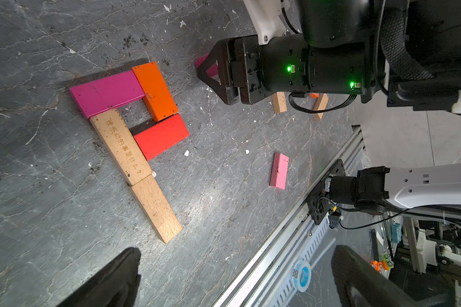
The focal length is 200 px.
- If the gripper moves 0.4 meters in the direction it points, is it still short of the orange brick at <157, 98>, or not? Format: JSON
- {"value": false}
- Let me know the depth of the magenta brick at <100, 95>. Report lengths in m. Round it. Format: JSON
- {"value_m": 0.20}
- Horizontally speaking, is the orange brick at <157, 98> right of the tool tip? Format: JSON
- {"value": false}
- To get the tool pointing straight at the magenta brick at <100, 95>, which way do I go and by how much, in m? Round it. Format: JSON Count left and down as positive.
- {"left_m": 0.13, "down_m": -0.04}
